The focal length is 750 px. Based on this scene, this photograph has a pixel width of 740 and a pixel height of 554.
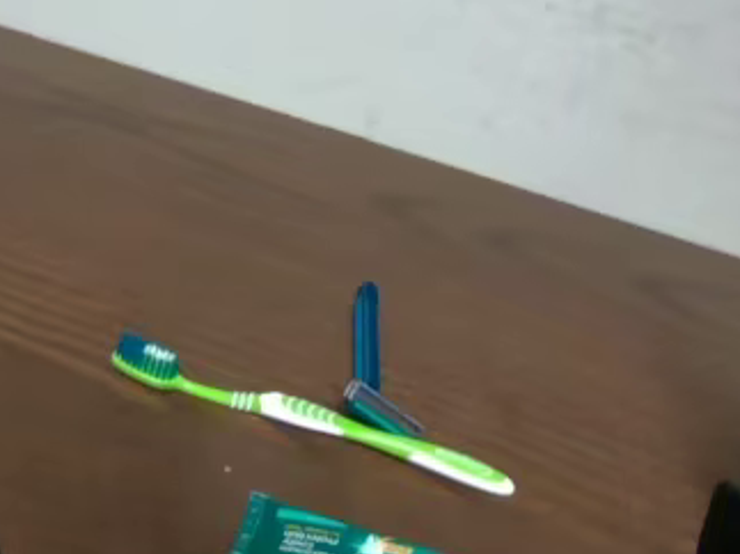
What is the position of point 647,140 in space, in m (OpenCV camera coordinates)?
(0.214, -0.106, 0.587)

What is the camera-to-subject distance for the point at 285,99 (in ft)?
1.997

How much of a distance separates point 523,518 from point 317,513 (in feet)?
0.318

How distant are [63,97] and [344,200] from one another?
22.4 cm

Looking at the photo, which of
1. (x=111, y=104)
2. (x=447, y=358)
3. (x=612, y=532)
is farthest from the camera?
(x=111, y=104)

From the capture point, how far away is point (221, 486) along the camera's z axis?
294 millimetres

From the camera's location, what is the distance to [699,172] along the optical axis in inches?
23.42

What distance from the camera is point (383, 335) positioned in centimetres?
40.6

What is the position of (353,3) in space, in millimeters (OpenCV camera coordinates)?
(-13, -208, 562)

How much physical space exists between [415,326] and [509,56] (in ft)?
0.842

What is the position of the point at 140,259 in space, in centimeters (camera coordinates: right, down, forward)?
(-12.5, -0.9, 39.9)

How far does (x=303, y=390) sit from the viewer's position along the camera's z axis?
35.2cm

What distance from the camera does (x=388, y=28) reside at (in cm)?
56.8

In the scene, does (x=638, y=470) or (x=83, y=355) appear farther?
(x=638, y=470)

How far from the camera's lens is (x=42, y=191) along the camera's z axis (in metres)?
0.427

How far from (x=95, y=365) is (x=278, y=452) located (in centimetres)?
9.1

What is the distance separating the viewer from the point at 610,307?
0.499 meters

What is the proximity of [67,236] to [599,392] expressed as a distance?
0.998 feet

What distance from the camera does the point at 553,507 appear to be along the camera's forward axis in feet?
1.107

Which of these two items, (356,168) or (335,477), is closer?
(335,477)

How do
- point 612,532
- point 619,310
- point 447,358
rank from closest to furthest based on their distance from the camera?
point 612,532, point 447,358, point 619,310

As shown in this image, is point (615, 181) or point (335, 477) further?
point (615, 181)

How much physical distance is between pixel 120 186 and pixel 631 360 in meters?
0.329
